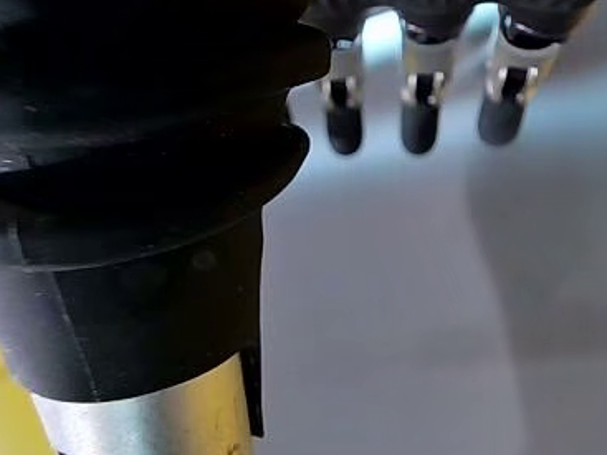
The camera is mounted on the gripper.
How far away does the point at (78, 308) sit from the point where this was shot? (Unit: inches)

2.9

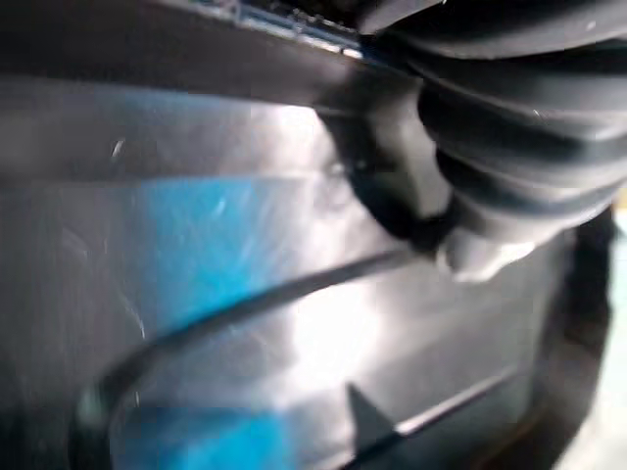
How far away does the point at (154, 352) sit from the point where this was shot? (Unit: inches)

2.8

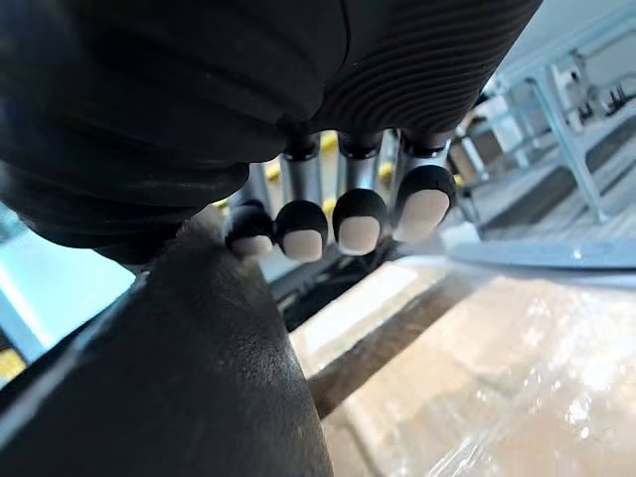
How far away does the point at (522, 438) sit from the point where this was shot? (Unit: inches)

4.8

